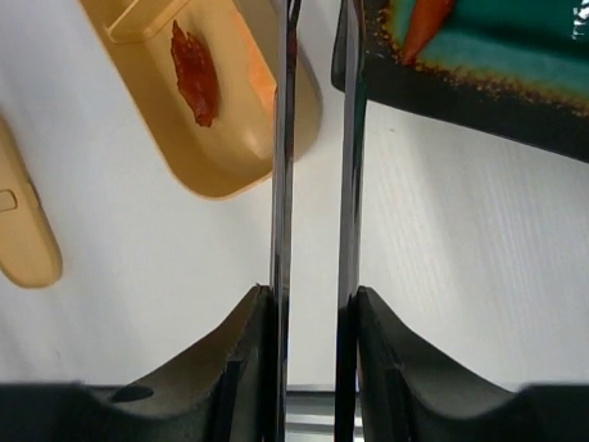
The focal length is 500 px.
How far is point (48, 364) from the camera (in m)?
0.58
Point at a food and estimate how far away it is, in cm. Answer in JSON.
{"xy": [198, 81], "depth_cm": 31.2}
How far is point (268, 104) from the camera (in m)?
0.30
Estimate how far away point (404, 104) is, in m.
0.25
